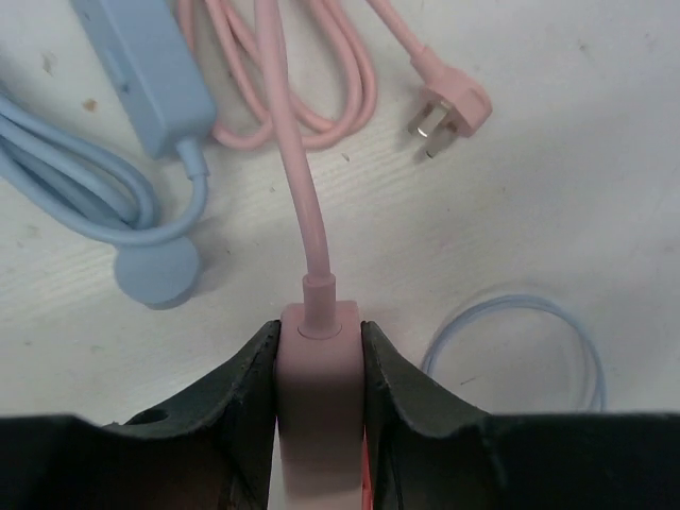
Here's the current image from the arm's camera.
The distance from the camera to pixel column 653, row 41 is 24.1 cm.
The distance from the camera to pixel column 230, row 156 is 21.6 cm.
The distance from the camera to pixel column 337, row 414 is 12.2 cm.
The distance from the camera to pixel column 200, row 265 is 21.5 cm.
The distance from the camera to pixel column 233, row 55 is 20.8 cm.
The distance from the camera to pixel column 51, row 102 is 20.2 cm.
